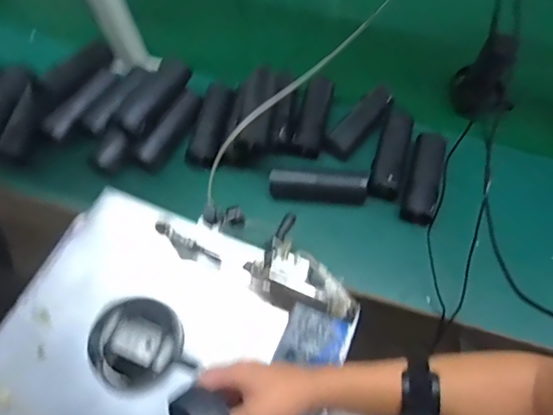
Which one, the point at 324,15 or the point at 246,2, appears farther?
the point at 246,2

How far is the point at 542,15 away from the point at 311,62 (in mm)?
697

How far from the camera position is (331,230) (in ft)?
2.428

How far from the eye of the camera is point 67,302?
0.566 meters

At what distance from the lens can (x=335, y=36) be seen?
1328mm

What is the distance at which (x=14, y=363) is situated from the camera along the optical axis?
52.8 centimetres

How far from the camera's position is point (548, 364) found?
1.239 ft

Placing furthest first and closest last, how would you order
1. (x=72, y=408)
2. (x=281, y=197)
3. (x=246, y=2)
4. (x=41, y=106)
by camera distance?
(x=246, y=2) → (x=41, y=106) → (x=281, y=197) → (x=72, y=408)

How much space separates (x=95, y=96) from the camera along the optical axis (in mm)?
835

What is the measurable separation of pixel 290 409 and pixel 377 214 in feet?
1.287

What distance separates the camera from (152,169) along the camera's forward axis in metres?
0.771

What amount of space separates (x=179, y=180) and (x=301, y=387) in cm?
43.9

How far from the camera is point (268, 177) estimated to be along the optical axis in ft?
2.457

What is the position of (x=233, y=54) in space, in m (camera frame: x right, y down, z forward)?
(-0.151, -0.562, 1.592)

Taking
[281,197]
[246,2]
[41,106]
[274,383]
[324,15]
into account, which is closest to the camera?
[274,383]

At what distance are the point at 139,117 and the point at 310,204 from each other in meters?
0.316

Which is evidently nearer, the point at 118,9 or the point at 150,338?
the point at 150,338

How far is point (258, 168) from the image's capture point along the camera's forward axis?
0.755 metres

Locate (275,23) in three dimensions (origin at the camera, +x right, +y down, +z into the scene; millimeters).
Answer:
(0, -612, 1426)

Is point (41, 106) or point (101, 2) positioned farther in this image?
point (41, 106)

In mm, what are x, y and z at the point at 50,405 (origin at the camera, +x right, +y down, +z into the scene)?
(-241, 212, 511)

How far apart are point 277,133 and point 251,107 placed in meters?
0.062

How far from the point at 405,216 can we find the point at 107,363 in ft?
1.553
